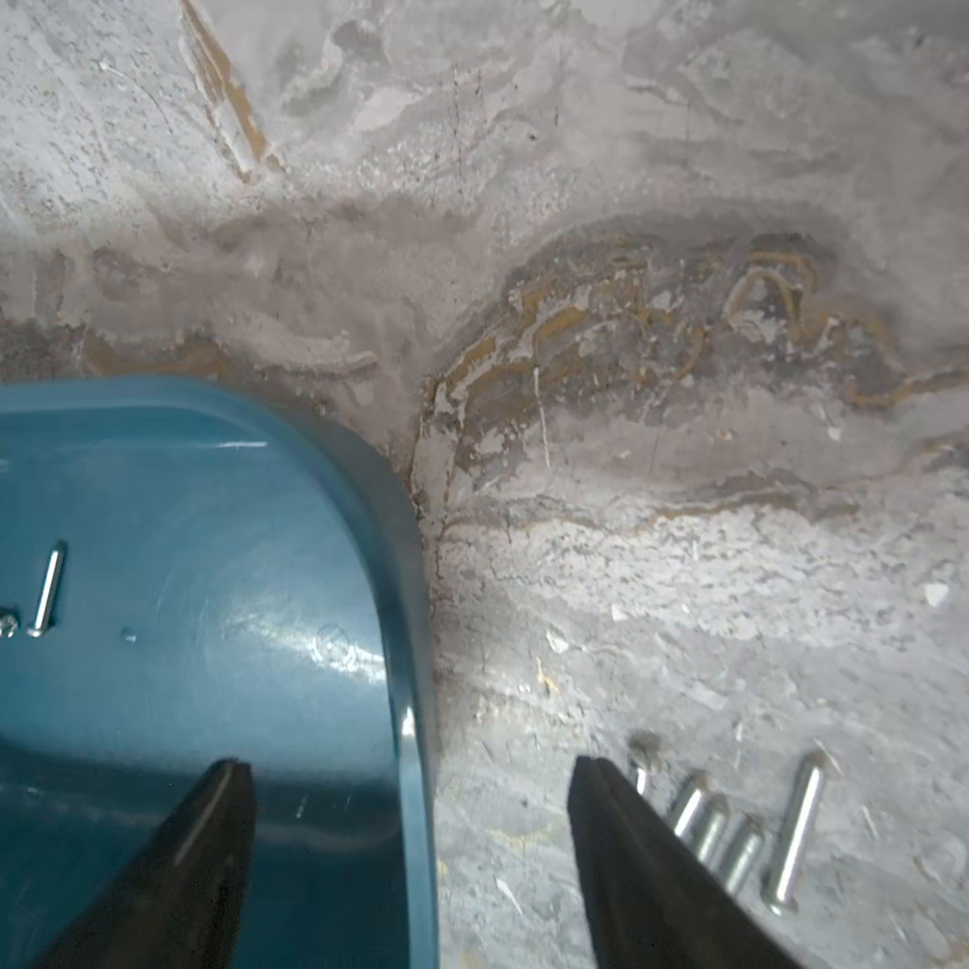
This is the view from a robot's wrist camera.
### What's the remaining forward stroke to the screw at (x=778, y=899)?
1.2 inches

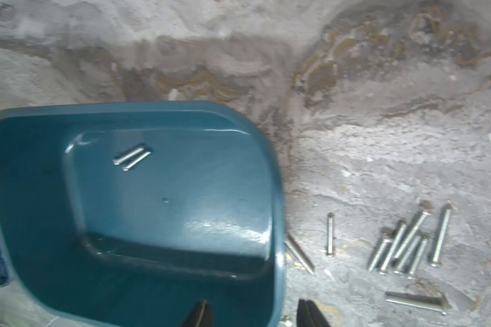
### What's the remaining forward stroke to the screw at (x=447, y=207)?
3.5 inches

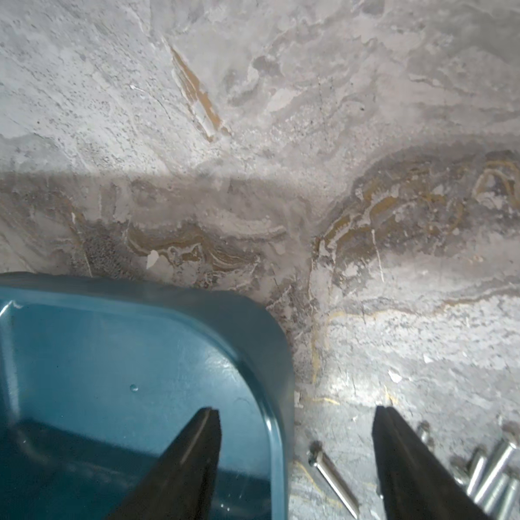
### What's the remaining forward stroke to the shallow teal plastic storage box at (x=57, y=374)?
3.6 inches

